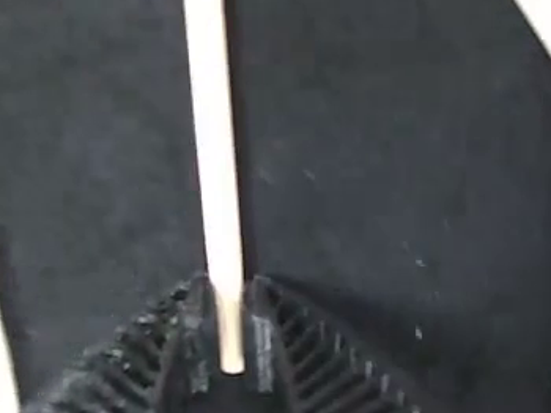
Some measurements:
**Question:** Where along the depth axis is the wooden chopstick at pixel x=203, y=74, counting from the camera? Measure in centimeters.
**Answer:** 11.2 cm

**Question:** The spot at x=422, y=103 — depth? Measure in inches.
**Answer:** 4.6 in

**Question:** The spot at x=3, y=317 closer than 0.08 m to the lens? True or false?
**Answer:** false

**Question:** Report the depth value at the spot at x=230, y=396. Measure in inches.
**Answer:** 4.8 in

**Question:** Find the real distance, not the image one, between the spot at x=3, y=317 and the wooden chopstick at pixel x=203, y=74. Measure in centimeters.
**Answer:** 5.1 cm

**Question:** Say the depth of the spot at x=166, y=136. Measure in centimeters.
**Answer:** 11.4 cm

